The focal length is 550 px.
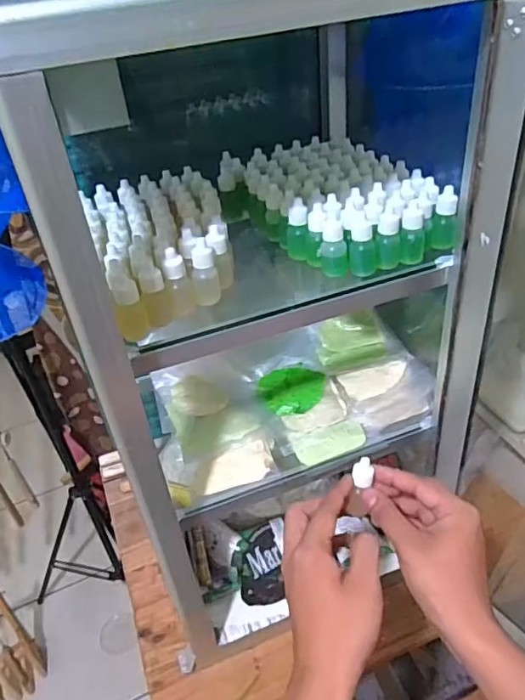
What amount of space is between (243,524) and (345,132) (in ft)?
1.656

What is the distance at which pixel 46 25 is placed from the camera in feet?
0.923

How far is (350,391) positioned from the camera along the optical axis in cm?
63.4

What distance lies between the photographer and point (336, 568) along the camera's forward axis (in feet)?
1.319

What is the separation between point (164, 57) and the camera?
2.927 feet

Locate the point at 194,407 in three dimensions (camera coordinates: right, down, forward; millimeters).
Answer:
(-77, 65, 618)

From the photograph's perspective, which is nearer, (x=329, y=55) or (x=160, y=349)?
(x=160, y=349)

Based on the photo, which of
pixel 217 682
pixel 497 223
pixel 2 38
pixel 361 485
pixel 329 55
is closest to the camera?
pixel 2 38

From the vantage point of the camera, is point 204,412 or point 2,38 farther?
point 204,412

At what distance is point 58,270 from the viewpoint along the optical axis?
1.129ft

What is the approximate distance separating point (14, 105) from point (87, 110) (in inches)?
11.63

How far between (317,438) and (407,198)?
0.270 m

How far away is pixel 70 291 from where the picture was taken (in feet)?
1.163

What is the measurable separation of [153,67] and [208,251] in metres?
0.618

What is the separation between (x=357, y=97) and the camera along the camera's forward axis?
2.068 feet

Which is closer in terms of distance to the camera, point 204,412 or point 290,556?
point 290,556

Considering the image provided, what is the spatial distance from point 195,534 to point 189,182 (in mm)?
411

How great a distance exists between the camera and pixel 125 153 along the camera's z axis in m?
0.657

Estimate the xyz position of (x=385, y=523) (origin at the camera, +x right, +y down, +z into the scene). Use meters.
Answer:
(0.099, 0.141, 0.443)

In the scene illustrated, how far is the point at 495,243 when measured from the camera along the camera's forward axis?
42.8 centimetres

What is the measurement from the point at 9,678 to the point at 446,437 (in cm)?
137.4

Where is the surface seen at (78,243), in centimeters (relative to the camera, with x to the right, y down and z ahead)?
(-11.3, -6.5, 33.6)

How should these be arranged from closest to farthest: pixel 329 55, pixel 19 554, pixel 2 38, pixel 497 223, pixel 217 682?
pixel 2 38 < pixel 497 223 < pixel 329 55 < pixel 217 682 < pixel 19 554
